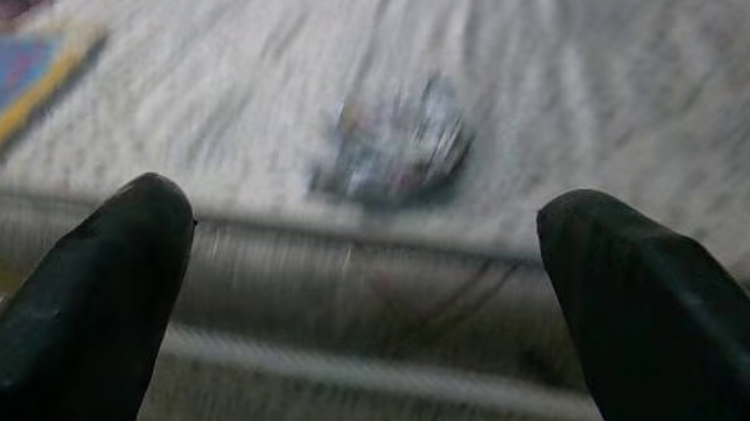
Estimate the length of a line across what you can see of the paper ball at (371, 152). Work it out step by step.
True size ≈ 7.6 cm
Edge pixels: (310, 169), (467, 127)
Apparent size = √((467 − 310)² + (169 − 127)²) = 163 px
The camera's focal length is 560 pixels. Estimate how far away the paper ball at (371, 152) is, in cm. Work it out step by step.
Depth = focal length × true size / apparent size = 560 × 7.6 / 163 = 26.1 cm
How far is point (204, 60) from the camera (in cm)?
34.5
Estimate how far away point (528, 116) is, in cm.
26.1
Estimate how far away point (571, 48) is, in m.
0.299
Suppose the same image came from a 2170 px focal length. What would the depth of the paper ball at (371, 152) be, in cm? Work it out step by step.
Depth = focal length × true size / apparent size = 2170 × 7.6 / 163 = 101.2 cm
